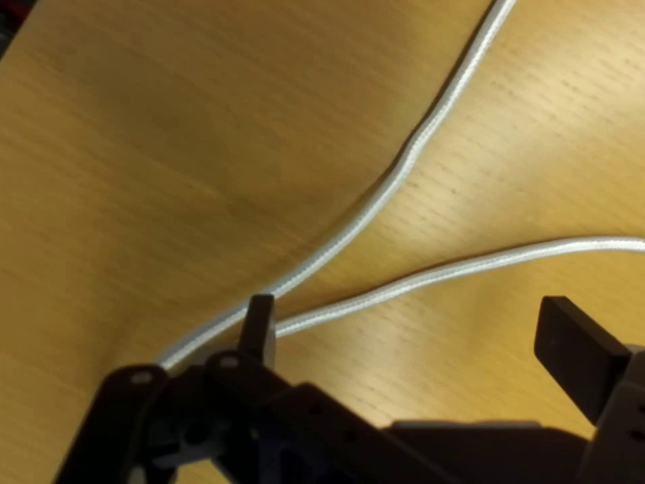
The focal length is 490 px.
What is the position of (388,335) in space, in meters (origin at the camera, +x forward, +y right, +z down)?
(0.209, 0.028, 0.039)

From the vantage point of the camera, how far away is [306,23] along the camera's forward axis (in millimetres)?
189

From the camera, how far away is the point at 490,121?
0.646ft

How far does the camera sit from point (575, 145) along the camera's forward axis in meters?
0.199

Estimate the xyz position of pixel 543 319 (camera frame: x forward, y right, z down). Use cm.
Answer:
(15.8, 7.0, 2.5)

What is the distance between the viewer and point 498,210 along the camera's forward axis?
20.2 centimetres

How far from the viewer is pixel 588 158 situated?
0.200 m

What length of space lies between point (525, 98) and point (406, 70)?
0.160 feet

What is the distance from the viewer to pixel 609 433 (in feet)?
0.279

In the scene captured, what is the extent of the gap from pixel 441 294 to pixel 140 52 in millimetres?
153

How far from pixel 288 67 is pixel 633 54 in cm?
13.4

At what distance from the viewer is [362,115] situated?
19.5 centimetres

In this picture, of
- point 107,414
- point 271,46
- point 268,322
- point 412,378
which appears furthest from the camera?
point 412,378

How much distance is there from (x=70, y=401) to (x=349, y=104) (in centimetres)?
17.1

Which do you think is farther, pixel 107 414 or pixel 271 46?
pixel 271 46

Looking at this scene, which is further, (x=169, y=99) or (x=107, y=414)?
(x=169, y=99)

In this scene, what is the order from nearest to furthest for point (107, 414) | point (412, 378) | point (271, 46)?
1. point (107, 414)
2. point (271, 46)
3. point (412, 378)

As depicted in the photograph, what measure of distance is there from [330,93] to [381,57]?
0.078 feet

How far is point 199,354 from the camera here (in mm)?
207

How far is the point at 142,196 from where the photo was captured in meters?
0.197

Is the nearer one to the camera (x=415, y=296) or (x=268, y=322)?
(x=268, y=322)

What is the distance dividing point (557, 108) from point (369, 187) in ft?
0.262

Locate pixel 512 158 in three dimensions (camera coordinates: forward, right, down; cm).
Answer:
(19.9, 7.6, -3.3)
